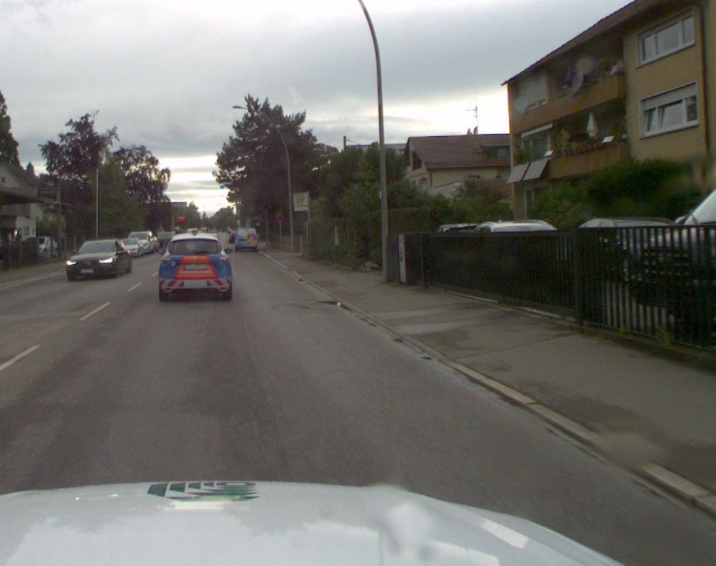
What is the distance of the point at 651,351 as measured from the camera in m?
8.18

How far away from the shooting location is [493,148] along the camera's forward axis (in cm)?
6548

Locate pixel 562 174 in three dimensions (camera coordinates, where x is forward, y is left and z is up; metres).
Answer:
(34.34, -9.10, 5.22)

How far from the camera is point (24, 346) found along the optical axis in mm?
8337

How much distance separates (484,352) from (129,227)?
56.8m

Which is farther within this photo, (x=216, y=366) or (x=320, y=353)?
(x=320, y=353)

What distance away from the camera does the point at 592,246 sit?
933 centimetres

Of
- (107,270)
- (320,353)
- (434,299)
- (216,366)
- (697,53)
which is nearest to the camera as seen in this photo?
(216,366)

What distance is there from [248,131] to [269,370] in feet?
161

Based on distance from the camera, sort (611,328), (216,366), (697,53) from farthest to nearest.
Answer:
(697,53)
(611,328)
(216,366)

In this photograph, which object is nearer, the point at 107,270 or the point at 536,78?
the point at 107,270

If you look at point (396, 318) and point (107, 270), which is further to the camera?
point (107, 270)

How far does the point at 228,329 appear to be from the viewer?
10238mm

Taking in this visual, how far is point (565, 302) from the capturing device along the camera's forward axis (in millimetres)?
10770

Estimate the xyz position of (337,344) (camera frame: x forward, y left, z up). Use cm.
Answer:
(913, 36, -81)

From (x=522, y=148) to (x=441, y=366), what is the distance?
106 feet

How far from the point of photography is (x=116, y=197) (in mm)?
58736

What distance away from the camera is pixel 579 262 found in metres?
9.60

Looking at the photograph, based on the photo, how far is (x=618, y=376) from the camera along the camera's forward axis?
7106 millimetres

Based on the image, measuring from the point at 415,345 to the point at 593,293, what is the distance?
2.27 metres

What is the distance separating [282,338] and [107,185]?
54.5 metres

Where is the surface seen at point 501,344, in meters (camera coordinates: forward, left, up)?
(9.07, -1.65, -0.74)

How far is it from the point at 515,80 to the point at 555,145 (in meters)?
5.13
